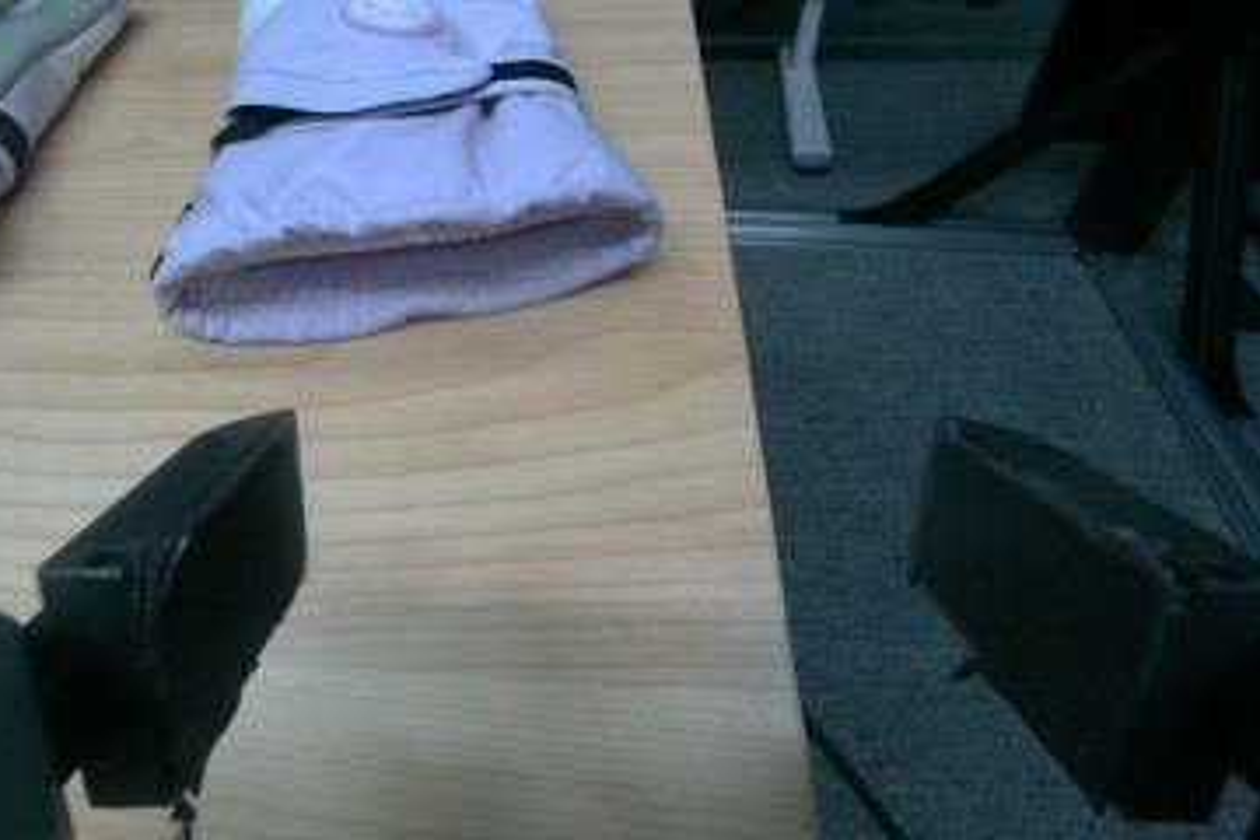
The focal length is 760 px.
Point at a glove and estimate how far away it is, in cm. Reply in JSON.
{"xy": [414, 194], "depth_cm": 16.9}
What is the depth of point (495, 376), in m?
0.175
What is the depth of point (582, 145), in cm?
18.3
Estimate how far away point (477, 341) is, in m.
0.183
